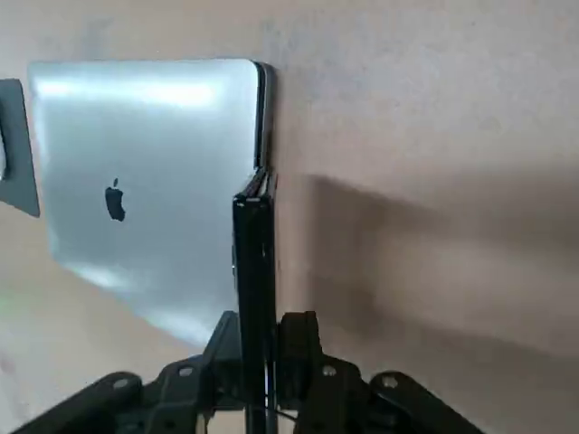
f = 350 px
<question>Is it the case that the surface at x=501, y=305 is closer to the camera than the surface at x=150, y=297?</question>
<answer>Yes.</answer>
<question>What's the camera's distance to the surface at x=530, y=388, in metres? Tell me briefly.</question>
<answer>It's about 0.149 m away.</answer>
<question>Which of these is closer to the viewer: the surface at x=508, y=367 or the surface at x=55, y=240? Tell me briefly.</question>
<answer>Looks like the surface at x=508, y=367.</answer>
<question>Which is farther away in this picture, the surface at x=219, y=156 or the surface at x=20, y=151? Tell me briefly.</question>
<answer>The surface at x=20, y=151 is more distant.</answer>
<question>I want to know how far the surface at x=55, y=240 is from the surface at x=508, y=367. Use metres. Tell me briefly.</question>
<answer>Just about 0.432 m.</answer>
